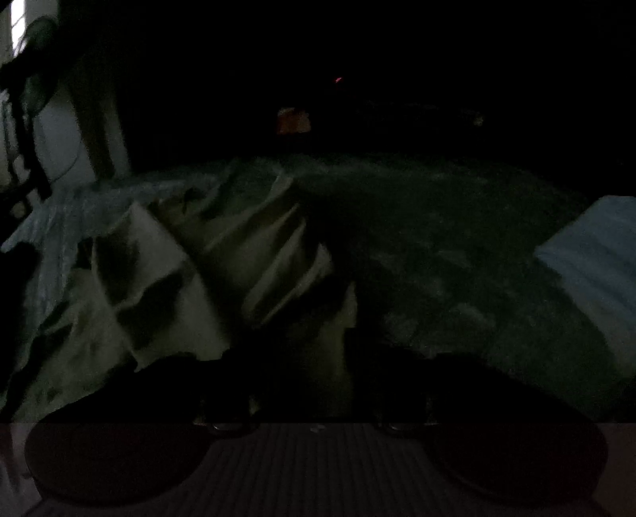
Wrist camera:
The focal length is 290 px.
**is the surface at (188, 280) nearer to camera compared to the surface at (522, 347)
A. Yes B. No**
B.

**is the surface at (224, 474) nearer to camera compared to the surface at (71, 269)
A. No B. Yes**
B.

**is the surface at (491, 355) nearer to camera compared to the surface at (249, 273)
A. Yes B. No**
A.

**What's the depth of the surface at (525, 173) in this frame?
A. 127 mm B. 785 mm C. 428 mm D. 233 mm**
C.

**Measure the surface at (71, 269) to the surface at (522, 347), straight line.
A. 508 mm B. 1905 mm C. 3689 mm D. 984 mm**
A.

